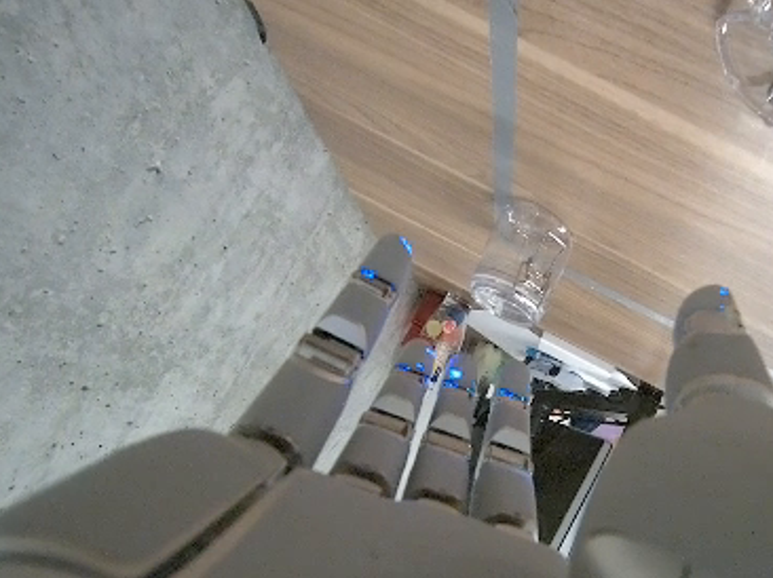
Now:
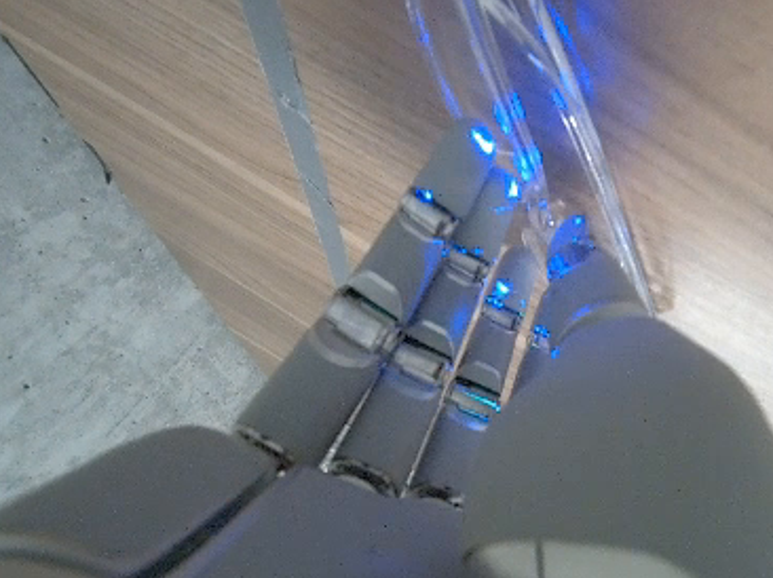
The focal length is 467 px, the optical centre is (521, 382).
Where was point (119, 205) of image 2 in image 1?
[269, 66]
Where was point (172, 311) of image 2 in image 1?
[309, 175]
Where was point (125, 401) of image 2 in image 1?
[285, 263]
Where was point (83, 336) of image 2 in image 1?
[255, 200]
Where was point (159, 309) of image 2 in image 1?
[301, 173]
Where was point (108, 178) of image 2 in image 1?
[263, 37]
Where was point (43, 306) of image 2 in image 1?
[229, 172]
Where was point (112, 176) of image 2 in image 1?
[267, 33]
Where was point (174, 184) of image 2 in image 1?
[335, 29]
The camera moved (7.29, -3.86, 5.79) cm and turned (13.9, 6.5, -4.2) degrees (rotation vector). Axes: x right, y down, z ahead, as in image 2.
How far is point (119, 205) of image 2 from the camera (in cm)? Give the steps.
Match in image 1: (269, 66)
Lens distortion: small, but non-square pixels can throw off triangulation
Depth ≈ 38.7 cm
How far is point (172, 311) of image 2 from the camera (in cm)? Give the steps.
Match in image 1: (309, 175)
Lens distortion: small, but non-square pixels can throw off triangulation
Depth ≈ 49.1 cm
